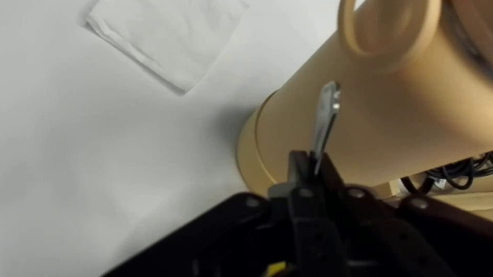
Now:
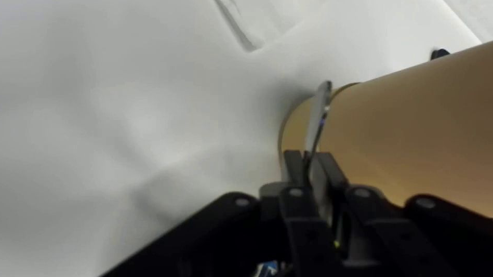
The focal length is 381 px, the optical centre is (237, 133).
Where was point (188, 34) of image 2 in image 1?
[120, 102]
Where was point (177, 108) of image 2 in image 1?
[130, 169]
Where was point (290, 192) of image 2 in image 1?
on the gripper
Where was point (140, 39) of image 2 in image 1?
[78, 122]
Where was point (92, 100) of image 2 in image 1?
[50, 189]
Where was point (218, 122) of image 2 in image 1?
[172, 167]
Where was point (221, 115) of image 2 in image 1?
[172, 160]
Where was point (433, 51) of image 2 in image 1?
hidden
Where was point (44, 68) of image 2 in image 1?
[1, 178]
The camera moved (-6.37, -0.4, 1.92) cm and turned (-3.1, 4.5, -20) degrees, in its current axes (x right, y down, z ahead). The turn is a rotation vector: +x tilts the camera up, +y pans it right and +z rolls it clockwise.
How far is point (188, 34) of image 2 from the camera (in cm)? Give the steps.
Same point in image 1: (120, 102)
Lens distortion: small
Without the rotation = (120, 102) rotated by (3.1, -4.5, 20) degrees = (108, 36)
Disparity in x = 108 − 188 = -80 px
Pixels from centre = 108 − 237 = -129 px
Depth = (focal length × move right − pixels from centre × move ahead) / disparity = (381 × (-6.37) − (-129) × 1.92) / (-80) = (-2426.97 − (-247.68)) / (-80) = -2179.29 / (-80) = 27.2 cm
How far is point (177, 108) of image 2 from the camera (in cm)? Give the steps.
Same point in image 1: (130, 169)
Lens distortion: small
Without the rotation = (130, 169) rotated by (3.1, -4.5, 20) degrees = (95, 104)
Disparity in x = 95 − 177 = -82 px
Pixels from centre = 95 − 237 = -142 px
Depth = (focal length × move right − pixels from centre × move ahead) / disparity = (381 × (-6.37) − (-142) × 1.92) / (-82) = (-2426.97 − (-272.64)) / (-82) = -2154.33 / (-82) = 26.3 cm
